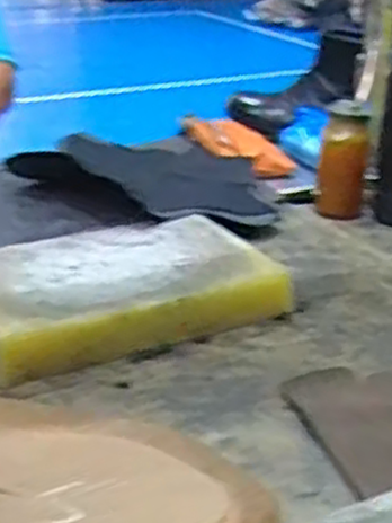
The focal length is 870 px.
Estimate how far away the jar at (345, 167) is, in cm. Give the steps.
Edges: (352, 100), (335, 219)
Actual size ≈ 15.2 cm
Size in pixels = √((352 - 335)² + (219 - 100)²) = 120 px
Depth = focal length × actual size / size in pixels = 870 × 15.2 / 120 = 110.2 cm
